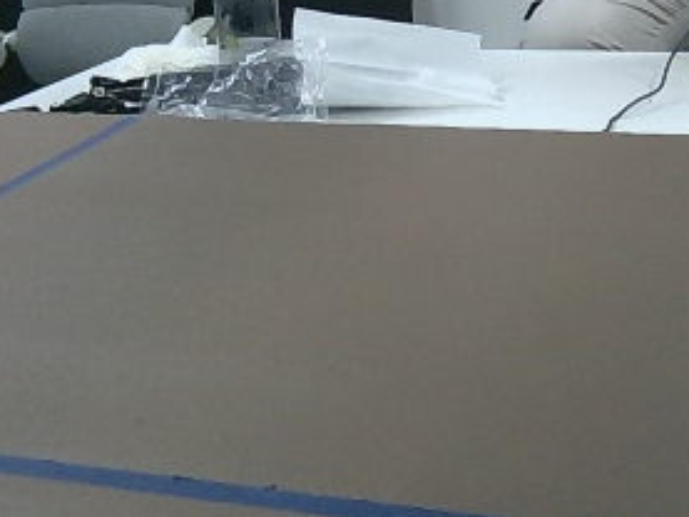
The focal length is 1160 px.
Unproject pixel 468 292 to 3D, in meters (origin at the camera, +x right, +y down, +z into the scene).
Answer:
(0.053, 0.014, 0.490)

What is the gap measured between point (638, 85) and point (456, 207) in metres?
0.674

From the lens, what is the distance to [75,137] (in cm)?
75.8

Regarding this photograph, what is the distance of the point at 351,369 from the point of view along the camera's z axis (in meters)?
0.434

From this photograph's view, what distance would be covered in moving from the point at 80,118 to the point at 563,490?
1.783 ft

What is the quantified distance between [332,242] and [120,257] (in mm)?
100

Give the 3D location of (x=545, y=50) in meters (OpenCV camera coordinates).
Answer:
(0.254, -0.263, 1.436)

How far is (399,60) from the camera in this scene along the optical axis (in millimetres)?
1170

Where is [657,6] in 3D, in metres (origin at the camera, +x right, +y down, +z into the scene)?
(0.404, -0.326, 1.453)

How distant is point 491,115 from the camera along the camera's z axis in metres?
1.127

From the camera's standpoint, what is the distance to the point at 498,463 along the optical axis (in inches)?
14.48

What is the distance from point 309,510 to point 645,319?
170 mm

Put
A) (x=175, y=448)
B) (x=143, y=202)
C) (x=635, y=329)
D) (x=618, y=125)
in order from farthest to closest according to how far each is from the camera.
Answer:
(x=618, y=125) → (x=143, y=202) → (x=635, y=329) → (x=175, y=448)

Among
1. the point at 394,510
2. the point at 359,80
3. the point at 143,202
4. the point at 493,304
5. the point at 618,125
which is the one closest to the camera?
the point at 394,510

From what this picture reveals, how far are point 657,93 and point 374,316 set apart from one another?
2.565ft

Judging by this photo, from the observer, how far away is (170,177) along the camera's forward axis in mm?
665

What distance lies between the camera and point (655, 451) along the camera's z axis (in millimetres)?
366

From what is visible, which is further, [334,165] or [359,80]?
[359,80]

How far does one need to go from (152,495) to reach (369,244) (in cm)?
20.8

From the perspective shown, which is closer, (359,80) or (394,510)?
(394,510)

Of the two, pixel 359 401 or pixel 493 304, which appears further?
pixel 493 304

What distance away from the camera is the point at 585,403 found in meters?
0.397

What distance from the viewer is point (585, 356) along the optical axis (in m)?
0.427
